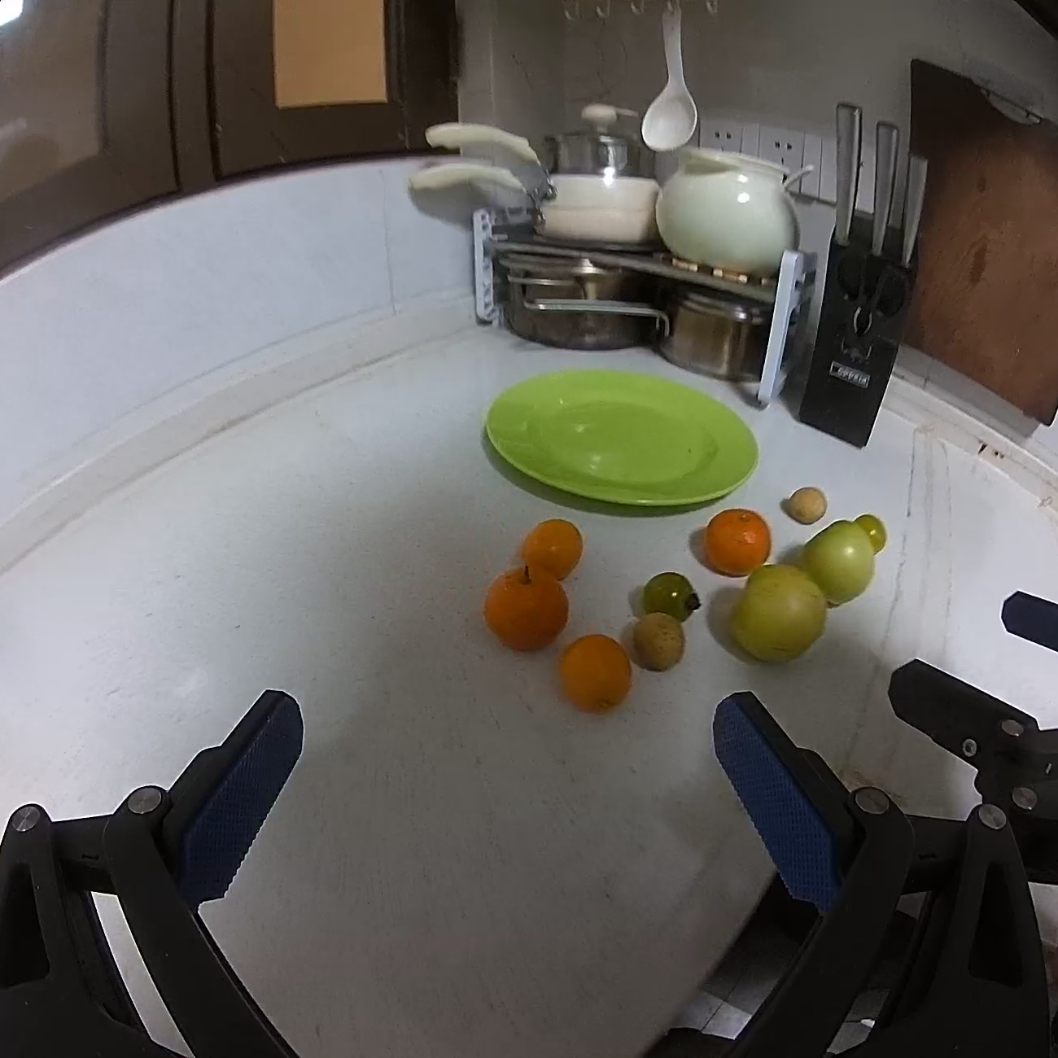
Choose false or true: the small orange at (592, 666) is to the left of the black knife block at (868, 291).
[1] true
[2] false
[1]
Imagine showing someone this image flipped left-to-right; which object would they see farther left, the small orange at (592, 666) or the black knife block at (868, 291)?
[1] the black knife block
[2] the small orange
[1]
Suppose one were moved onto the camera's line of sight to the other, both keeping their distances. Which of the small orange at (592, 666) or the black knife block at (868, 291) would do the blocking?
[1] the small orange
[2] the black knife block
[1]
